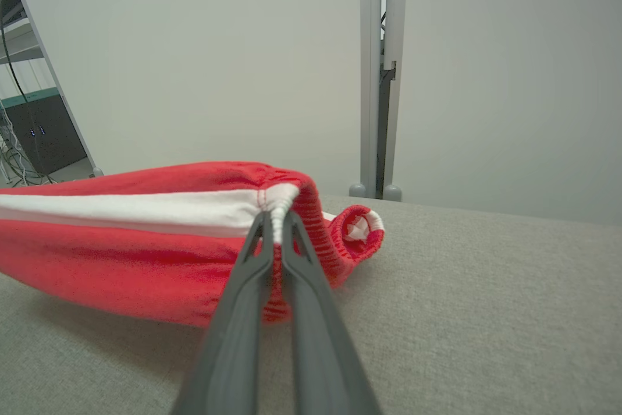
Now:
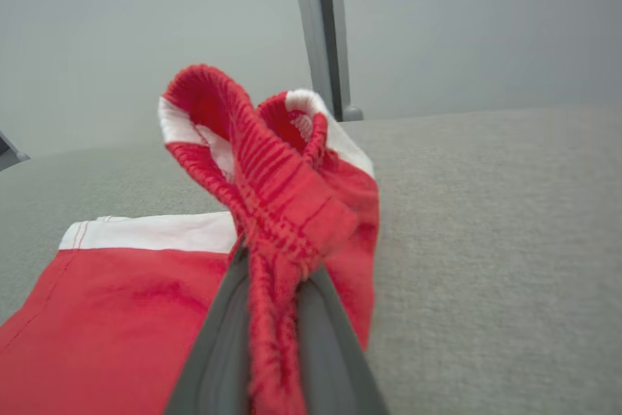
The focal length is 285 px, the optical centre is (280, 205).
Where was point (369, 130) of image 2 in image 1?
[406, 212]
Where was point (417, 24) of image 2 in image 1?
[460, 128]
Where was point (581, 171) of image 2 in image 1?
[575, 277]
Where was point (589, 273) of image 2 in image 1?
[562, 353]
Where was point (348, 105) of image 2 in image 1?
[390, 184]
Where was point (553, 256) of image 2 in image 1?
[536, 336]
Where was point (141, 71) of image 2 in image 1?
[219, 123]
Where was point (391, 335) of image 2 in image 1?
[403, 366]
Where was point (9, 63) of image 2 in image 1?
[115, 96]
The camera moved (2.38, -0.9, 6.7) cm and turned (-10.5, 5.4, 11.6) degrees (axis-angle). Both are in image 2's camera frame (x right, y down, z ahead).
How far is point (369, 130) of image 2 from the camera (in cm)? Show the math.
In image 1: (406, 212)
Lens distortion: small
Without the rotation = (406, 212) rotated by (10.5, -5.4, -11.6) degrees = (371, 138)
Parallax in y = 138 - 130 = 8 px, too small to triangulate
Depth by eye ≈ 27.9 cm
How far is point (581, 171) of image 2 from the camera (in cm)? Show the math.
In image 1: (575, 277)
Lens distortion: too large to triangulate
Depth by eye ≈ 17.6 cm
